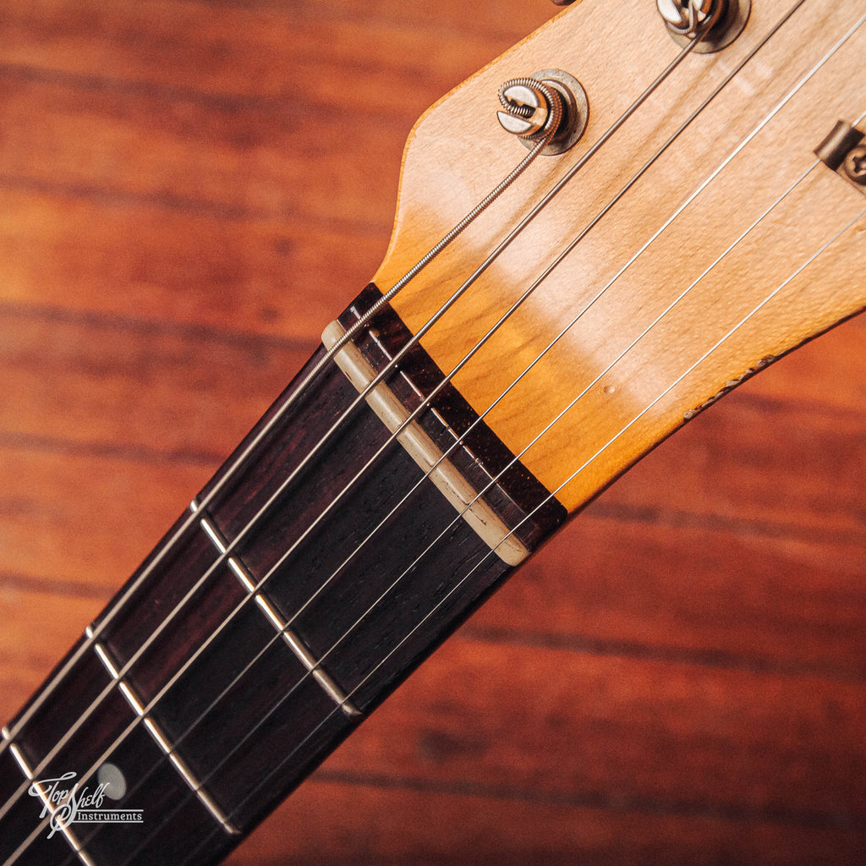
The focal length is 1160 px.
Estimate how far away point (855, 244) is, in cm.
14.2
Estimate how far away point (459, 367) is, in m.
0.165
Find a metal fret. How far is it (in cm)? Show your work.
Position in the image: (276, 619)
Edge pixels: (189, 503), (353, 716)
Apparent size = √((353 - 189)² + (716 - 503)²) = 269 px
Real size ≈ 4.2 cm
Depth = focal length · real size / apparent size = 1160 · 4.2 / 269 = 18.1 cm
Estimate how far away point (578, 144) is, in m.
0.155
